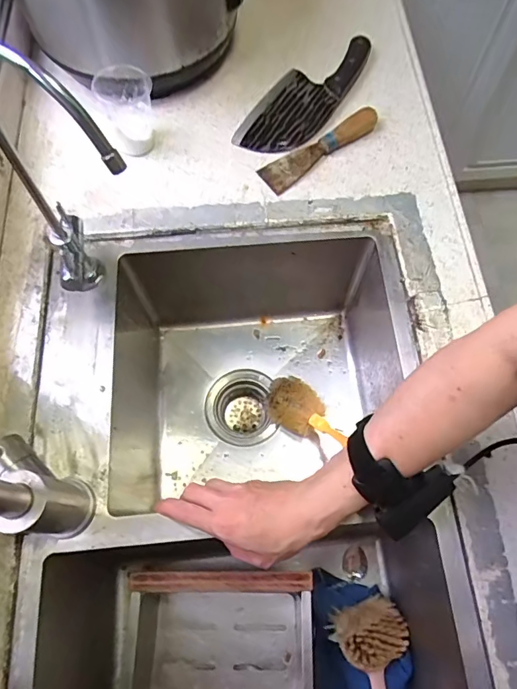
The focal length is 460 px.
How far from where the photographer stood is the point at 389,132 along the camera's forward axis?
626mm

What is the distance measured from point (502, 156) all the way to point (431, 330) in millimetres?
1349

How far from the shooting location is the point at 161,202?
58.8cm

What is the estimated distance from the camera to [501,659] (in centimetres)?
37.1

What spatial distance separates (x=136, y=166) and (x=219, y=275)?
0.567ft

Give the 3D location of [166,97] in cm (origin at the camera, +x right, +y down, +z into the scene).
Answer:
(-12.3, -33.1, 62.9)

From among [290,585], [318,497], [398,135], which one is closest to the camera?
[318,497]

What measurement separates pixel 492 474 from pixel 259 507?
9.07 inches

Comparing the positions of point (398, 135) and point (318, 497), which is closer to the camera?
point (318, 497)

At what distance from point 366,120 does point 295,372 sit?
0.359 meters

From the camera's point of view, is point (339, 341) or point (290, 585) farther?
point (339, 341)

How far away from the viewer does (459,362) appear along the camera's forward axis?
0.307 metres

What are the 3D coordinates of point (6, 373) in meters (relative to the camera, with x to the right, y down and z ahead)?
(-0.258, 0.031, 0.478)

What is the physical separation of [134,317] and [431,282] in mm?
390

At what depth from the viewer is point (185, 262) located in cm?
57.8

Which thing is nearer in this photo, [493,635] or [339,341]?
[493,635]

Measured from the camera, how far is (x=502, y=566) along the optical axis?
1.312 ft

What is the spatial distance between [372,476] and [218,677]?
1.207ft

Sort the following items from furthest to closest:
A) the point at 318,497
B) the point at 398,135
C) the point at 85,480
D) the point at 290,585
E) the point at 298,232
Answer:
the point at 398,135
the point at 298,232
the point at 290,585
the point at 85,480
the point at 318,497

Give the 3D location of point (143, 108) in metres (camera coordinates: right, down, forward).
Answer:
(-0.145, -0.299, 0.596)

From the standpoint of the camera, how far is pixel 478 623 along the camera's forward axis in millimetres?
386

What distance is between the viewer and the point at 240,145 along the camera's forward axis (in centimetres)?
61.3

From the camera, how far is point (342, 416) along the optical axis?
0.660 metres
